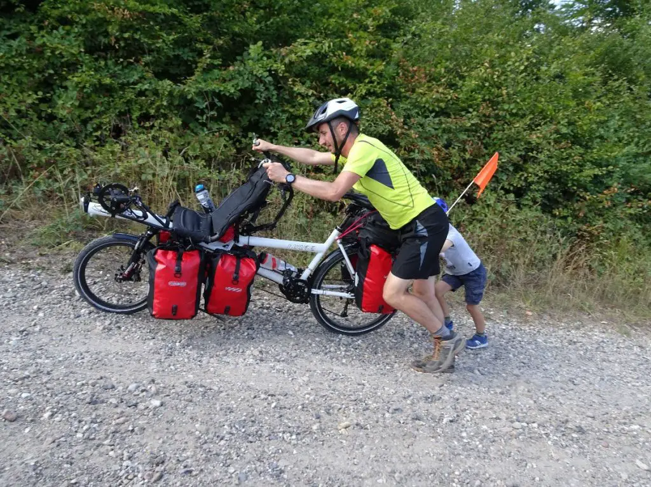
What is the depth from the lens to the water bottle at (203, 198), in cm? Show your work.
Edges: (197, 184), (210, 212)
Physical size across the view ≈ 25.7 cm
Apparent size = √((210 − 197)² + (212 − 184)²) = 31 px
Focal length ≈ 500 px
Depth = focal length × physical size ÷ apparent size = 500 × 25.7 ÷ 31 = 414.5 cm
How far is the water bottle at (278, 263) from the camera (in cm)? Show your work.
Edges: (259, 258), (297, 271)
Physical size across the view ≈ 34.5 cm
Apparent size = √((297 − 259)² + (271 − 258)²) = 40 px
Depth = focal length × physical size ÷ apparent size = 500 × 34.5 ÷ 40 = 431.2 cm
